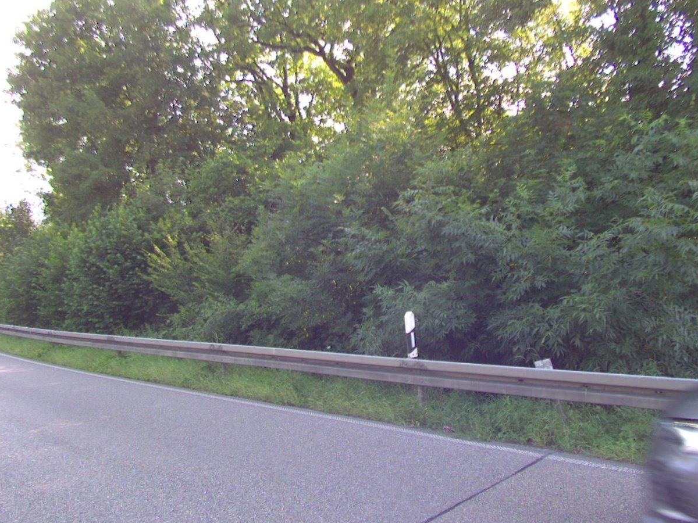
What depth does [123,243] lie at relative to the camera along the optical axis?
56.2 feet

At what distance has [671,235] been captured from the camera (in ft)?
19.5

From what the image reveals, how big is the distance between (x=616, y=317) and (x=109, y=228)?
1616cm

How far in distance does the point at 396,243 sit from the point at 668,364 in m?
4.53

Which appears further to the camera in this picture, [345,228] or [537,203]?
[345,228]

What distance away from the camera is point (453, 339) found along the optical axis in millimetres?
7950

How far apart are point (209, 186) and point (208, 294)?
8633mm

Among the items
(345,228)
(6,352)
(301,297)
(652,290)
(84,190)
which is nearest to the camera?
(652,290)

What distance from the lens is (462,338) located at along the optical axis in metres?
7.58

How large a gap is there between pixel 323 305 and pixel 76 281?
11.3 meters

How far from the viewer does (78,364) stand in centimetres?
1299

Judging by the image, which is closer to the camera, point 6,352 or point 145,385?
point 145,385

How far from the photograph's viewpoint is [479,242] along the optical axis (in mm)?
7969

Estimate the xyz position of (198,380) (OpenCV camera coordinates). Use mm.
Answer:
(-2566, 1970, 9746)

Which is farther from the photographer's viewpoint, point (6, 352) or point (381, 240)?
point (6, 352)

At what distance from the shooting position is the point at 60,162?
91.4 ft

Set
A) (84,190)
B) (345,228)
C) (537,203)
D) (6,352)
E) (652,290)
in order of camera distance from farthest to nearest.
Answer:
(84,190) → (6,352) → (345,228) → (537,203) → (652,290)

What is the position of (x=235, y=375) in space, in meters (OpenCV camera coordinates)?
(-1.89, 1.83, 9.52)

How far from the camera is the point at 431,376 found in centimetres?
691

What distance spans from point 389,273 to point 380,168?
3047 mm

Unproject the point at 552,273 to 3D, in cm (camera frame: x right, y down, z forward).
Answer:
(251, 15, 716)

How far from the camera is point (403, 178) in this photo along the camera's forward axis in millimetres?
12040

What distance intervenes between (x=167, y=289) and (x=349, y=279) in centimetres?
695
